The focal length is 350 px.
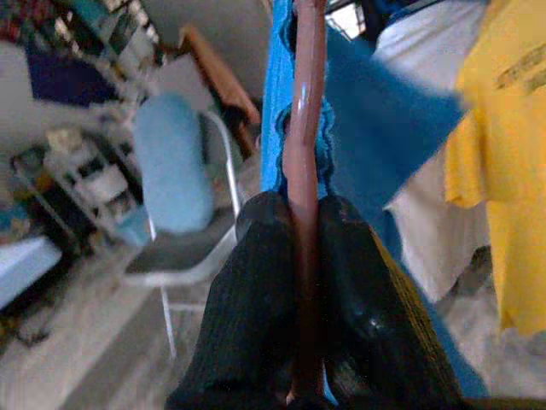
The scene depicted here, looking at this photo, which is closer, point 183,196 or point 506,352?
point 506,352

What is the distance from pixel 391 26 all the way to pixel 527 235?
0.437 m

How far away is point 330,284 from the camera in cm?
6.5

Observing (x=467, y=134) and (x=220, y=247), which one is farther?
(x=220, y=247)

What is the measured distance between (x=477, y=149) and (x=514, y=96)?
0.095 metres

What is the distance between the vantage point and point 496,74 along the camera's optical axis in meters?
0.507

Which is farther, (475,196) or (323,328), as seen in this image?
(475,196)

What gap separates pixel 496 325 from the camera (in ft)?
2.860

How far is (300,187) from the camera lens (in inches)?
3.15

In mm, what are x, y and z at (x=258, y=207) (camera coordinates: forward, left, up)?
(77, 3, -1)

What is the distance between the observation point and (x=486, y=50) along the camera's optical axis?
49.6 centimetres

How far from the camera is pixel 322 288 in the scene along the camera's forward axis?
0.232ft

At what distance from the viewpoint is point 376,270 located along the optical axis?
0.063 meters

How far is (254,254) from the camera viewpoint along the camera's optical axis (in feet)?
0.211

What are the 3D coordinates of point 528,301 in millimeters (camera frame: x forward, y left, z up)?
(637, -475, -183)

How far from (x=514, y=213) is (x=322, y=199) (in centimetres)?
63.3

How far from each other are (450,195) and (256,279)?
612 millimetres

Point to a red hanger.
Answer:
[304, 154]
